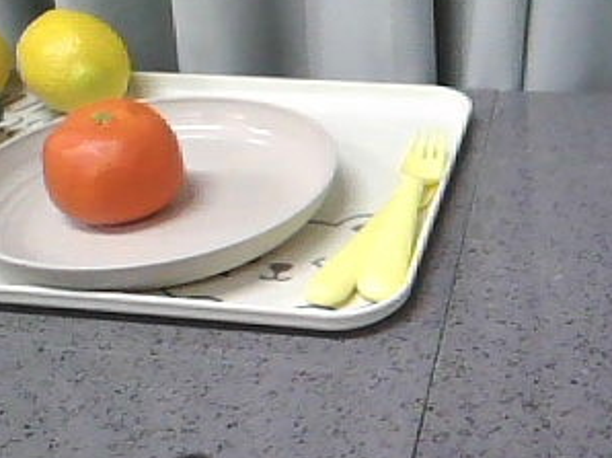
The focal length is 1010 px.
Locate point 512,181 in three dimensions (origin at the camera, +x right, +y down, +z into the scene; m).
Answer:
(0.117, -0.027, 0.568)

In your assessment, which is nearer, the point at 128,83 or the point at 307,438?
the point at 307,438

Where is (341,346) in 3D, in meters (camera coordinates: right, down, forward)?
(0.016, 0.052, 0.448)

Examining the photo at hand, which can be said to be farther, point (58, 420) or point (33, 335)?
point (33, 335)

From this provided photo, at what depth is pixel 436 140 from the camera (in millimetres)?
590

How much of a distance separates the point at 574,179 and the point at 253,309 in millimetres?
215

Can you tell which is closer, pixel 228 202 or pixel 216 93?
pixel 228 202

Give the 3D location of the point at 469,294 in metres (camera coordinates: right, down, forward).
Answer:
(0.077, 0.031, 0.473)

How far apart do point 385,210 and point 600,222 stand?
0.373ft

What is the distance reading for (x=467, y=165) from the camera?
591mm

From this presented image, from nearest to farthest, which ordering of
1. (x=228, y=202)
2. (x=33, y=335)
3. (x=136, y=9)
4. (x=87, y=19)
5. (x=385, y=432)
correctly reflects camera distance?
(x=385, y=432) → (x=33, y=335) → (x=228, y=202) → (x=87, y=19) → (x=136, y=9)

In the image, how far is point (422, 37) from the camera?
2.271ft

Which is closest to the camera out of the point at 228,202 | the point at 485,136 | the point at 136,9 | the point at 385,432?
the point at 385,432

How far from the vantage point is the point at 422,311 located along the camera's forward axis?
0.465 m

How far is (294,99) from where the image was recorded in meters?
0.688

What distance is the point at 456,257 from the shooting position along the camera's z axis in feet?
1.644

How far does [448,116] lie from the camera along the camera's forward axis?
640mm

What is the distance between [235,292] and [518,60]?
301mm

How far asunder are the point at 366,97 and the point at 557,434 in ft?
1.111

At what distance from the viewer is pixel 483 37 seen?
0.675 metres

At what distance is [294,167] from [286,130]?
0.030 m

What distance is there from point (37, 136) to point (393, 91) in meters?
0.222

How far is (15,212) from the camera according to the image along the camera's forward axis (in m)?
0.582
